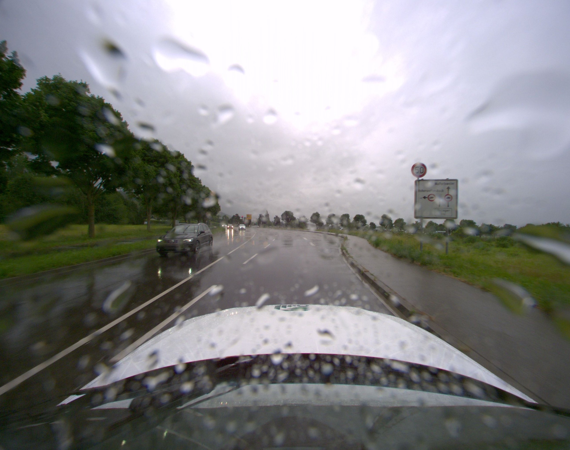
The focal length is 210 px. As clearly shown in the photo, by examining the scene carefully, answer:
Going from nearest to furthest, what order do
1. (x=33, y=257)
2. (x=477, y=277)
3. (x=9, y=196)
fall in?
(x=477, y=277)
(x=33, y=257)
(x=9, y=196)

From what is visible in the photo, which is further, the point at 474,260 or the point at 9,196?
the point at 9,196

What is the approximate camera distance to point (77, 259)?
7.91m

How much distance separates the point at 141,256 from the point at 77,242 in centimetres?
543

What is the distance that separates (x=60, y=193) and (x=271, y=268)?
6793 centimetres

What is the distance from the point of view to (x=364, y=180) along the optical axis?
911 cm

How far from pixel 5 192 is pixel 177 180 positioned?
1637 cm

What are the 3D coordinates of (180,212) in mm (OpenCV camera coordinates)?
(-19642, -2025, 38714)

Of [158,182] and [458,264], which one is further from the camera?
[158,182]

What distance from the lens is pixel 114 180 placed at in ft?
55.5

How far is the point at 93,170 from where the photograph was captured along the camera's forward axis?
16.5 m

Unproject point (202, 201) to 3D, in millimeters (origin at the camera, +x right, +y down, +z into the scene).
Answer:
(-17486, -4499, 43056)

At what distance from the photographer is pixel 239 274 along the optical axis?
21.3ft

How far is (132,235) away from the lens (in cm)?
2172

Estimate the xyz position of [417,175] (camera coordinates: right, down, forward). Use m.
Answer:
(5.01, -1.86, 8.33)

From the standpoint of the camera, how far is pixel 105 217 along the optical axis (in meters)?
65.1

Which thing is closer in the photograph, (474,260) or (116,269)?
(474,260)

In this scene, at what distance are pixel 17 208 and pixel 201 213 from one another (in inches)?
1233

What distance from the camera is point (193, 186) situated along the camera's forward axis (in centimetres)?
3337

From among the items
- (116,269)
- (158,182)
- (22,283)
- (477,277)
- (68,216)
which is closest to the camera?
(477,277)

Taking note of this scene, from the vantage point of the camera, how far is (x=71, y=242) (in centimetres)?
1307

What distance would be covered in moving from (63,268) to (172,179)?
2173 centimetres

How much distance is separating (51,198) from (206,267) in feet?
209
